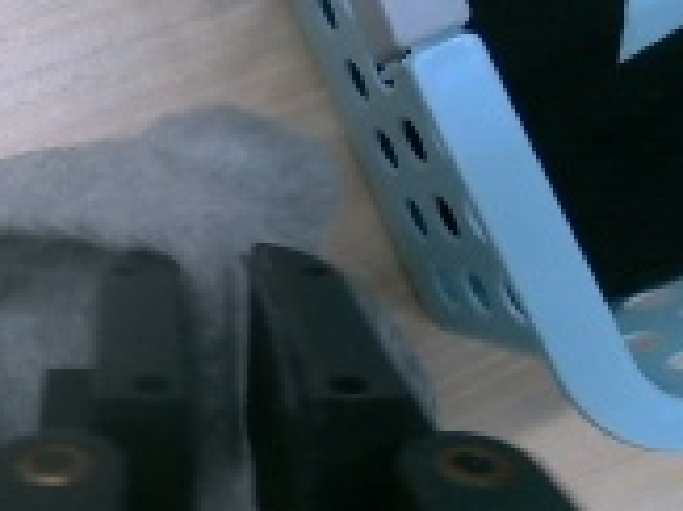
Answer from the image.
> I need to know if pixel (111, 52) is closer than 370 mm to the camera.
Yes.
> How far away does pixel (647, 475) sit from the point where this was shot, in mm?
The depth is 233 mm.
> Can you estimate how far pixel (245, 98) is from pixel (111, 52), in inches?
My estimate is 1.2 in.
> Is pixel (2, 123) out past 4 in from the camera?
Yes.
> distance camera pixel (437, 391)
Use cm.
Roughly 21.6 cm from the viewpoint.
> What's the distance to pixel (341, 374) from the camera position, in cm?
Close to 8.3 cm.
